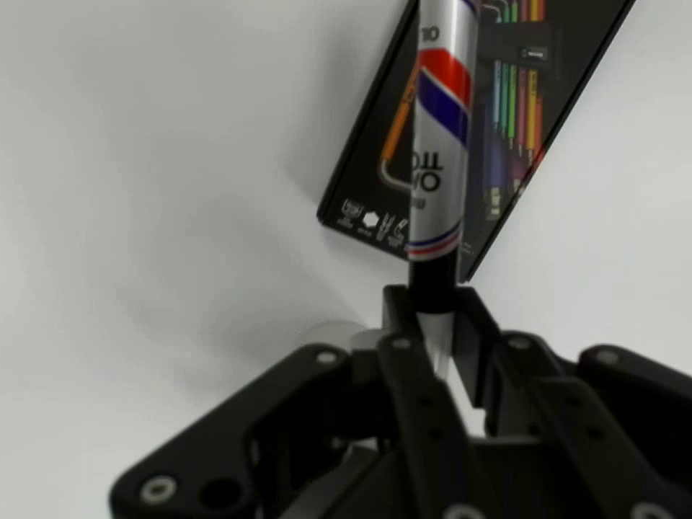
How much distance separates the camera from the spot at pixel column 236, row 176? approximately 31.2 centimetres
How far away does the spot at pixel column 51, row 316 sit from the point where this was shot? approximately 34.7 centimetres
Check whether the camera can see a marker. yep
